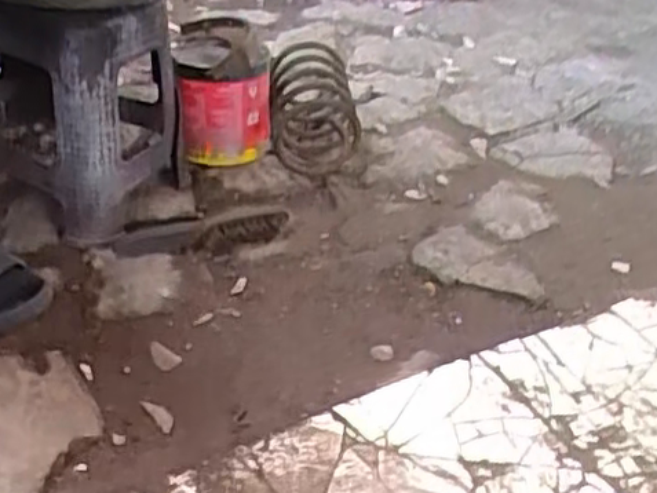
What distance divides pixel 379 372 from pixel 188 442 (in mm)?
231

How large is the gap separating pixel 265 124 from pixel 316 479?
24.16 inches

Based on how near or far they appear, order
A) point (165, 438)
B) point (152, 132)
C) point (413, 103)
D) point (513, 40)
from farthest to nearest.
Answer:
point (513, 40) → point (413, 103) → point (152, 132) → point (165, 438)

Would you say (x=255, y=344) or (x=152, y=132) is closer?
(x=255, y=344)

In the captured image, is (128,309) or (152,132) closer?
(128,309)

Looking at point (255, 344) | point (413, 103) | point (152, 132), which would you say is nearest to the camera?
point (255, 344)

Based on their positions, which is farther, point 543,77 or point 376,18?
point 376,18

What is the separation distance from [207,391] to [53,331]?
202 millimetres

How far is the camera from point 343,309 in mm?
1086

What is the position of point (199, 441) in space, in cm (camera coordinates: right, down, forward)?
(-13.5, 20.3, 90.7)

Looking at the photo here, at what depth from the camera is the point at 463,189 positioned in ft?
4.260

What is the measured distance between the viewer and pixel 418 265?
1.127 metres

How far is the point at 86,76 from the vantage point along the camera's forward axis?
3.092 feet

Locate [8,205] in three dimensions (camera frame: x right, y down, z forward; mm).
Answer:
(-429, -55, 1157)

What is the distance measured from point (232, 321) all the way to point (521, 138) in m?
0.613

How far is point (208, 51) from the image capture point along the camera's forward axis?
1200 mm

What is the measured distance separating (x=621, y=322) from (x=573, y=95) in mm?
587

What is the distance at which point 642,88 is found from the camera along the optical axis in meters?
1.537

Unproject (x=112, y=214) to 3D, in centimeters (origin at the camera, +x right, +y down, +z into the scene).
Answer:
(-28.6, -4.3, 114.6)

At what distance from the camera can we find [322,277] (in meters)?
1.124

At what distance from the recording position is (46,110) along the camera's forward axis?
1.249 metres

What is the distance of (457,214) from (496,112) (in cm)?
30.6

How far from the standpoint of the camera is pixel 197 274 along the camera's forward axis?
1102mm
